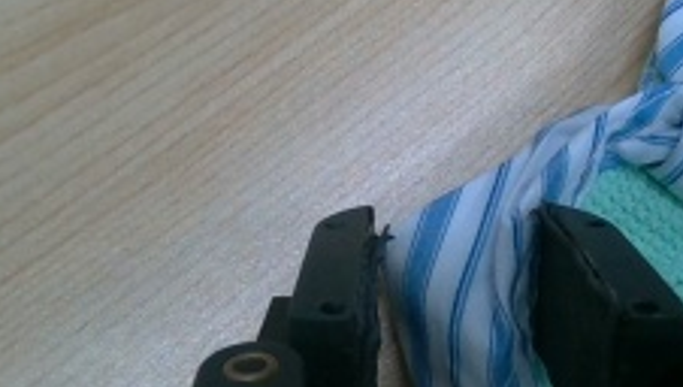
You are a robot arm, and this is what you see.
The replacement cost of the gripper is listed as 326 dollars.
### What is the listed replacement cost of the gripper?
326 dollars

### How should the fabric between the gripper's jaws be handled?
Grip it gently and avoid snagging it

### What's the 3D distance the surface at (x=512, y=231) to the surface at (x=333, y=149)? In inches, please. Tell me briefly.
Around 1.8 inches.

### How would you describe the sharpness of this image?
Somewhat soft and blurry

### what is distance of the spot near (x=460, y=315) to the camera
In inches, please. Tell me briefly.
Around 3.3 inches.

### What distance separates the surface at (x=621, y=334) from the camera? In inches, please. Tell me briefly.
It's 2.6 inches away.

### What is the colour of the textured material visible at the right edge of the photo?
Turquoise green

